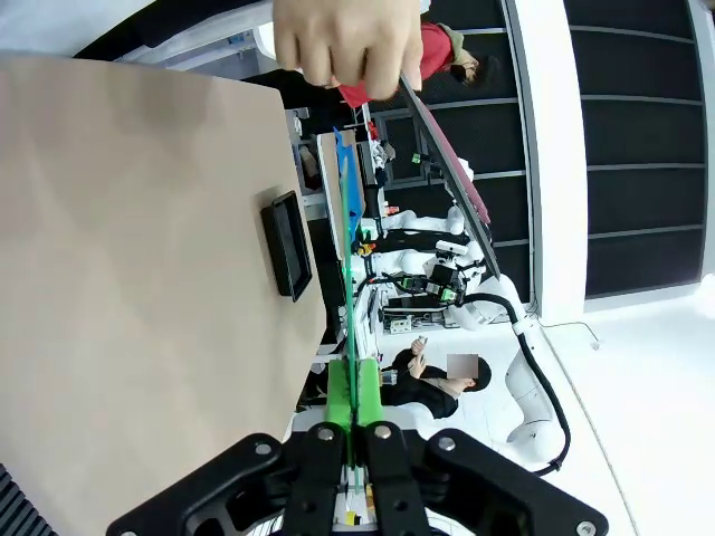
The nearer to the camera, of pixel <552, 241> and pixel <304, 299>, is pixel <304, 299>.
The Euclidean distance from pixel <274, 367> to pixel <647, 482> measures 324.3 centimeters.
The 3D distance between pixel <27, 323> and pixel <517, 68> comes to 480.0 centimeters.
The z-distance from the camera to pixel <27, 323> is 21.3 centimeters.
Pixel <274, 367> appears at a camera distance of 66.2 centimeters.
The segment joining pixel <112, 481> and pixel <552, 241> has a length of 480.2 centimeters.
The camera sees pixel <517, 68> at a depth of 388.5 centimeters.
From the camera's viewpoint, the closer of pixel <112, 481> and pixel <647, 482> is pixel <112, 481>.
